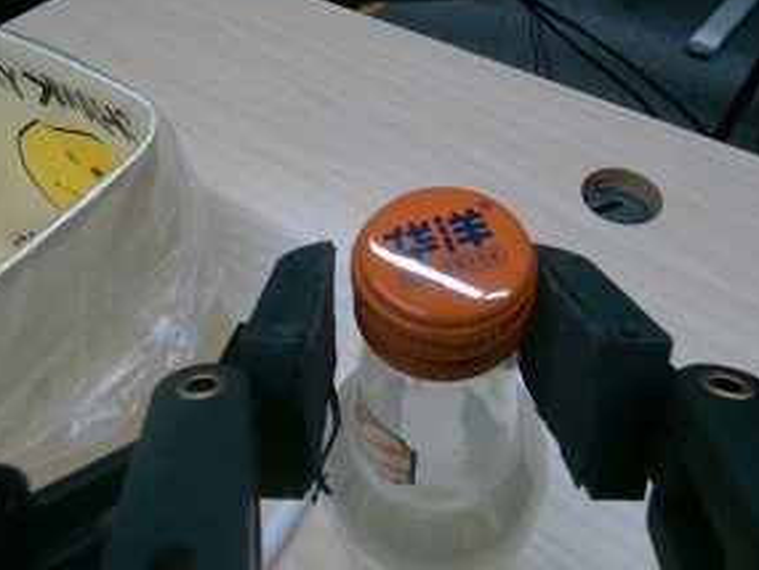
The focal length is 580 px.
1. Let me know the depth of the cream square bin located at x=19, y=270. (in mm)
171 millimetres
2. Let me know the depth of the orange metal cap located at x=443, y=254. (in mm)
89 millimetres
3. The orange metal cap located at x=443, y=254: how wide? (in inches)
1.1 inches
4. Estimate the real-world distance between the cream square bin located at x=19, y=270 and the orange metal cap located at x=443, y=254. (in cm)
14.2 centimetres
